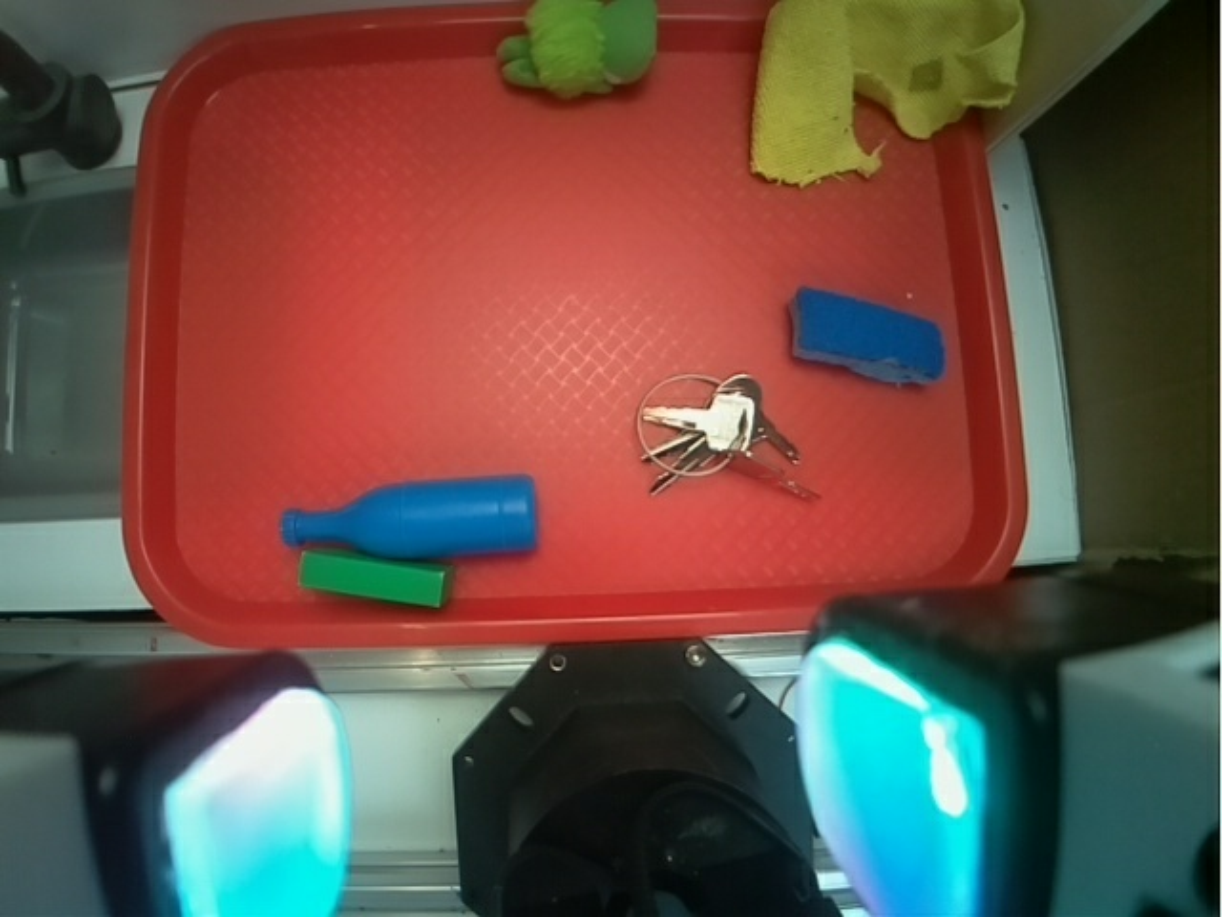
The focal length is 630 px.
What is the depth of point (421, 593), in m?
0.26
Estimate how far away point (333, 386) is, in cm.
28.4
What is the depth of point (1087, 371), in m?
0.28
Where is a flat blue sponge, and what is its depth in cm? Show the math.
Pixel: (865, 337)
Edges: (858, 374), (878, 304)
Size in the image = √((878 - 858)² + (374 - 304)²) = 73 px
Real size ≈ 3.2 cm
Depth = focal length · real size / size in the image = 630 · 3.2 / 73 = 27.6 cm
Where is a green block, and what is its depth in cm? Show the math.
Pixel: (375, 579)
Edges: (301, 568), (446, 588)
Size in the image = √((446 - 301)² + (588 - 568)²) = 146 px
Real size ≈ 6.1 cm
Depth = focal length · real size / size in the image = 630 · 6.1 / 146 = 26.3 cm
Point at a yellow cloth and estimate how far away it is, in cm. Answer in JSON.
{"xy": [877, 75], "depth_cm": 28.5}
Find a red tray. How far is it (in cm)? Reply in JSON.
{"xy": [165, 287], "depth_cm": 28.1}
